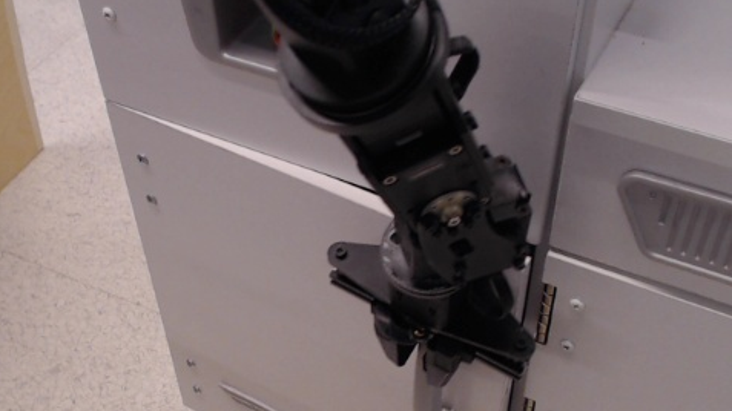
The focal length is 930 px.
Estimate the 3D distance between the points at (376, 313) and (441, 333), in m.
0.03
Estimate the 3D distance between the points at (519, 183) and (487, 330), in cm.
8.3
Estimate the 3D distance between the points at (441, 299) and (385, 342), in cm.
7.4
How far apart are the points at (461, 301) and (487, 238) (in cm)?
8.7
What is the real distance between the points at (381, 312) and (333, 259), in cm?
3.3
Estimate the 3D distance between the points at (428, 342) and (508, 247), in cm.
9.5
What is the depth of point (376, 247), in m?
0.43
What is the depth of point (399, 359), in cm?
46.6
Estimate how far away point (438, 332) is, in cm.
42.8
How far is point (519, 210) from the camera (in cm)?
34.3
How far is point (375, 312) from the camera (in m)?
0.43
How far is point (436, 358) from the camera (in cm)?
42.9
